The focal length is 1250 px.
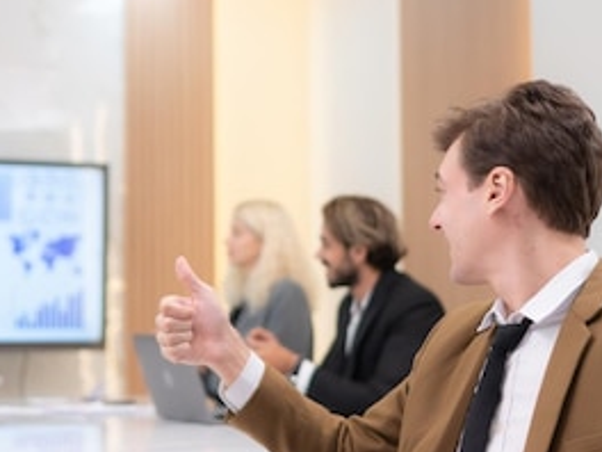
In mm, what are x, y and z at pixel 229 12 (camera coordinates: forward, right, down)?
(7070, -407, -1198)

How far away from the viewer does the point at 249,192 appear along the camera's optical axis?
7.04 metres

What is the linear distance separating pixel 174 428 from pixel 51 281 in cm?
286

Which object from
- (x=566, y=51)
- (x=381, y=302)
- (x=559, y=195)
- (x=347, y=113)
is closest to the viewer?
(x=559, y=195)

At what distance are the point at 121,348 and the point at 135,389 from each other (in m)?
0.24

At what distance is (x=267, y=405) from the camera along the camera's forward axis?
2.04 m

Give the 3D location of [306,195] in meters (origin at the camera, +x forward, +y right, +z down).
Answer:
(7.14, 0.03, -0.17)

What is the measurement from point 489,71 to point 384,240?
4.88ft

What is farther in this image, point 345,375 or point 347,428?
point 345,375

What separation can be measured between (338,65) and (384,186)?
2.95 ft

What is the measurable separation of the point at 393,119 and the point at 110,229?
1623 mm

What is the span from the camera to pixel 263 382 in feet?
6.72

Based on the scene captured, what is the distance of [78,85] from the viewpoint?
22.0ft

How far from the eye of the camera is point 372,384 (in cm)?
361

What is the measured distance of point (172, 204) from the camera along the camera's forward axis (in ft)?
22.2

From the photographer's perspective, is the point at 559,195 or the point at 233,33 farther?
the point at 233,33

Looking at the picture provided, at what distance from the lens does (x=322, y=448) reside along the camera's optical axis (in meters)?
2.08

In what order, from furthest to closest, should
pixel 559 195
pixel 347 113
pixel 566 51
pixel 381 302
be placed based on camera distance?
pixel 347 113 → pixel 566 51 → pixel 381 302 → pixel 559 195

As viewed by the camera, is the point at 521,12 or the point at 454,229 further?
the point at 521,12

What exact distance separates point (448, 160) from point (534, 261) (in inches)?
8.0

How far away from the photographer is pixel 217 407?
3.89 meters

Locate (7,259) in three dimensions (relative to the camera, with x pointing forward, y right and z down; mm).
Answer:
(6234, -1485, 166)

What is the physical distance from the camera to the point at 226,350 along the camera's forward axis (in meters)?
2.04
